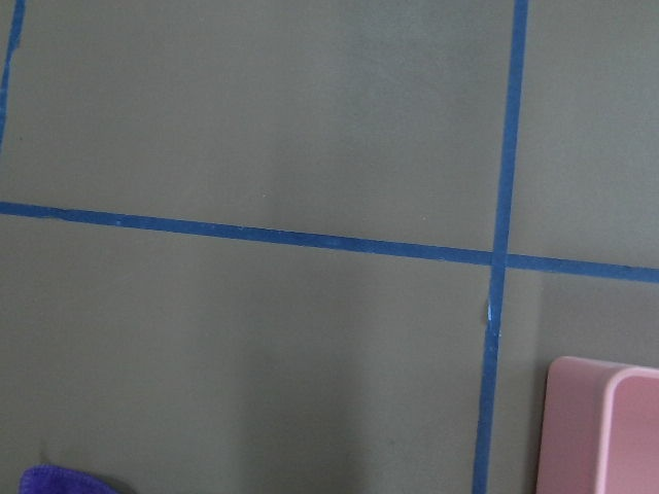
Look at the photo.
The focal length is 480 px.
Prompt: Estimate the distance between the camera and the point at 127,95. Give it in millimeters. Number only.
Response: 376

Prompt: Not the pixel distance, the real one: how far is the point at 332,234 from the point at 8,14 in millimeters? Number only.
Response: 325

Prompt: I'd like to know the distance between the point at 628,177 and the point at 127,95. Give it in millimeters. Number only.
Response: 383

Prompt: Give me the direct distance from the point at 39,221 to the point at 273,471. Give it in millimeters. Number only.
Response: 265

